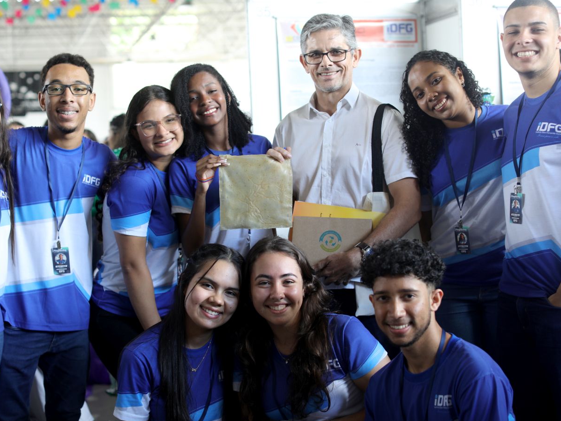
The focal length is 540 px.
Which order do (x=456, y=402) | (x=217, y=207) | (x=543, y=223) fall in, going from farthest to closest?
1. (x=217, y=207)
2. (x=543, y=223)
3. (x=456, y=402)

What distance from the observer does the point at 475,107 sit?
2618mm

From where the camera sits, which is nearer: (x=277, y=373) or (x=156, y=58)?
(x=277, y=373)

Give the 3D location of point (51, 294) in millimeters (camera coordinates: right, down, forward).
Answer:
(-1079, 395, 2522)

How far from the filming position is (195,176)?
8.54ft

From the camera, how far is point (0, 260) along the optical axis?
2.40 metres

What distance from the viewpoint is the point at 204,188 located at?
2.42 metres

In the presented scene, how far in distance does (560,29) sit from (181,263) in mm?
2057

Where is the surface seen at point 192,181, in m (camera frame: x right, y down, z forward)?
(-0.43, -0.14, 2.59)

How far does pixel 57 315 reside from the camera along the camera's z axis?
2.53 m

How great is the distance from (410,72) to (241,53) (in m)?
18.8

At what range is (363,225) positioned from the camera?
243cm

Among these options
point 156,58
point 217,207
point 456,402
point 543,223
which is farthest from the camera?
point 156,58

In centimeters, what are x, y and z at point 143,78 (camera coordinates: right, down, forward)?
(-366, -354, 1433)

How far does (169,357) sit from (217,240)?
61 centimetres

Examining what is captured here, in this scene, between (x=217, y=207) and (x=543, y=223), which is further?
(x=217, y=207)

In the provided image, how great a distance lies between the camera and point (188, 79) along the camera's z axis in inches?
103

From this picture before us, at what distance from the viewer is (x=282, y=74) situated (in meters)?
3.83

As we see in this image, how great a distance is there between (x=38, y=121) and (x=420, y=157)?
16603mm

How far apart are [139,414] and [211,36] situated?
61.3 ft

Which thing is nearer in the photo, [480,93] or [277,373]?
[277,373]

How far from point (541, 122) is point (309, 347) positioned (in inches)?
51.1

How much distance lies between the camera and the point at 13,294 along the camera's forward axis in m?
2.51
